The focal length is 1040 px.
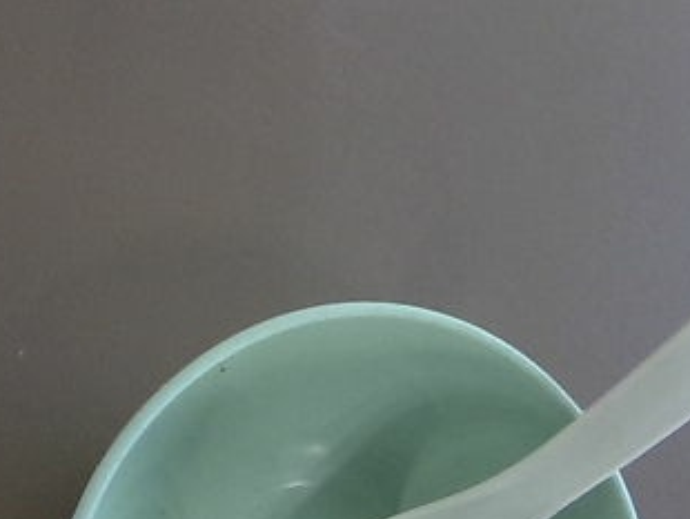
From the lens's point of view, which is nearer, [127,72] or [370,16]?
[127,72]

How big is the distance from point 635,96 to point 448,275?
0.306 feet

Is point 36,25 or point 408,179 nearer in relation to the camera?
point 36,25

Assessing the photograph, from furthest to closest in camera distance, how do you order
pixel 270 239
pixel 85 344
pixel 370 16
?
1. pixel 370 16
2. pixel 270 239
3. pixel 85 344

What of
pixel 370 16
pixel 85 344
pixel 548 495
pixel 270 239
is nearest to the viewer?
pixel 548 495

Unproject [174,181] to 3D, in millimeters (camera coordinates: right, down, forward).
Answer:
(-45, -21, 276)

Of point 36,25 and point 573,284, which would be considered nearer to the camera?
point 36,25

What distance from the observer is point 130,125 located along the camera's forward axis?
27.5 cm

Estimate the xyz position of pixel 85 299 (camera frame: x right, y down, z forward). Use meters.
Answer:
(-0.066, 0.010, 0.263)

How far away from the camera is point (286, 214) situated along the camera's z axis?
286 mm

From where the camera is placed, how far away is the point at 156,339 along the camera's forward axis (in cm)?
26.7

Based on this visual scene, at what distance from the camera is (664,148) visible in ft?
1.100

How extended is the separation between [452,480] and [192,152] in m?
0.110

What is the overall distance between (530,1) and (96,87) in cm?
14.0

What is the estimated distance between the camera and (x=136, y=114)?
276 mm

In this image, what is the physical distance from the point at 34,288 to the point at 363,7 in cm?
12.5

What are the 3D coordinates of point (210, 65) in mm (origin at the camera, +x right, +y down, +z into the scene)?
(-37, -53, 286)

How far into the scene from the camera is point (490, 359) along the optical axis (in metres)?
0.235

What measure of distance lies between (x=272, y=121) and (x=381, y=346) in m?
0.087

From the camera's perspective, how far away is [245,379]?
0.227 metres

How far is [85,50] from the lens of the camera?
10.82 inches

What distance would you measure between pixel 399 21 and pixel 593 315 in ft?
0.349

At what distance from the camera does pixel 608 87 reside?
0.332m
